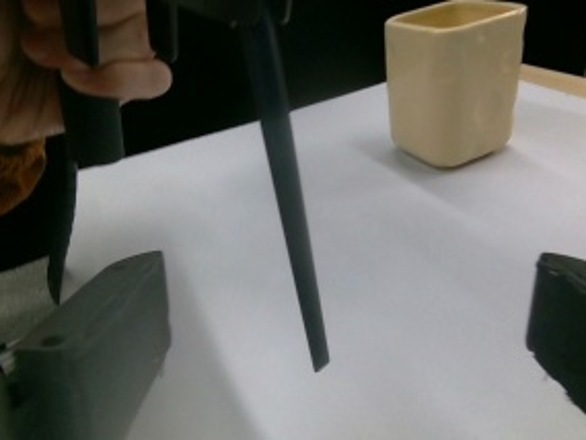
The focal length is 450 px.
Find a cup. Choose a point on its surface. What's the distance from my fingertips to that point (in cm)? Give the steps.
Where the fingertips would meet: pixel (343, 272), depth ≈ 11.2 cm
Cup: pixel (455, 40), depth ≈ 30.3 cm
Forward = object depth − fingertip depth = 30.3 − 11.2 = 19.1 cm
Right of the fingertips ≈ 9.2 cm
Down from the fingertips ≈ -14.7 cm
Straight-line distance = √(forward² + right² + down²) = √(19.1² + 9.2² + (-14.7)²) = 25.8 cm
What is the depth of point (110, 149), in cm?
20.3
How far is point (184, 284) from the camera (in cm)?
30.5
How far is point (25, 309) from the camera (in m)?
1.472
